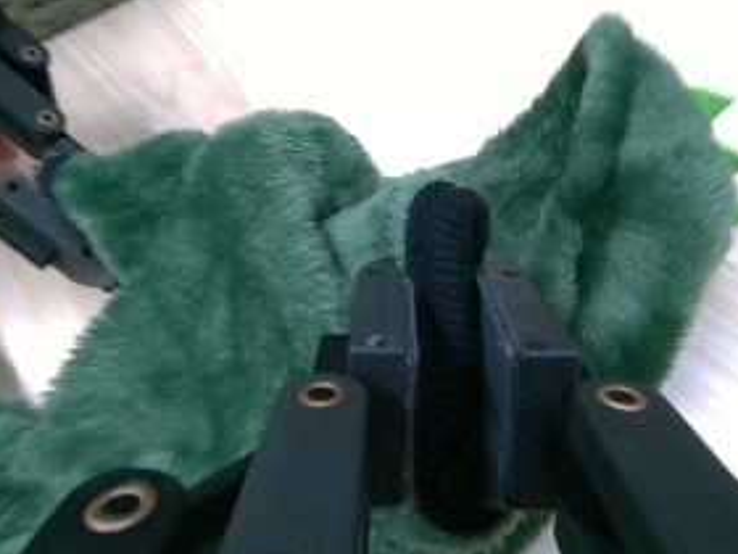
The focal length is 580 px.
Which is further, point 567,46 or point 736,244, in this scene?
point 567,46

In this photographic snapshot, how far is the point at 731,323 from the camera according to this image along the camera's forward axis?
166 mm

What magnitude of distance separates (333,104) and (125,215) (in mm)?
106

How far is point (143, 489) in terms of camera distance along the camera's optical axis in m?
0.059

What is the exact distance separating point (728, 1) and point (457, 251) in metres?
0.223

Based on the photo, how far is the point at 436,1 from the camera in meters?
0.263

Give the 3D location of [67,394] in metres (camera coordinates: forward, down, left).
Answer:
(0.179, 0.036, 0.093)

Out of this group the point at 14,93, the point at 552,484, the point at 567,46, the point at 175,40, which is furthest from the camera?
the point at 175,40

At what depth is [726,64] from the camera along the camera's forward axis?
0.217m

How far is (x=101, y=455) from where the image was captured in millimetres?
170

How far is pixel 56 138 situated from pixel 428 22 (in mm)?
163

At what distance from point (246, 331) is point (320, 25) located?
0.178 m

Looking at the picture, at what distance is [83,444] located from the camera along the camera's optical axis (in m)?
0.173

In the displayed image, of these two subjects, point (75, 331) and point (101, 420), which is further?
point (75, 331)

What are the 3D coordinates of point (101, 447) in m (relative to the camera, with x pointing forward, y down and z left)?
(0.171, 0.050, 0.079)

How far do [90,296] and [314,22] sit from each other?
16.0 centimetres

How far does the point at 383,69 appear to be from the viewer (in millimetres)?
244

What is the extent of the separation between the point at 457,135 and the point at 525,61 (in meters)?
0.049

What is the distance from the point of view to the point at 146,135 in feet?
0.809

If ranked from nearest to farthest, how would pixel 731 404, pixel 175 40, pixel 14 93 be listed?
1. pixel 731 404
2. pixel 14 93
3. pixel 175 40

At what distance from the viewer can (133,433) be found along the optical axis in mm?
169

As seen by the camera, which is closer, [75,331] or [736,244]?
[736,244]

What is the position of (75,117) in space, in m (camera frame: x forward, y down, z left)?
(0.261, -0.073, 0.134)
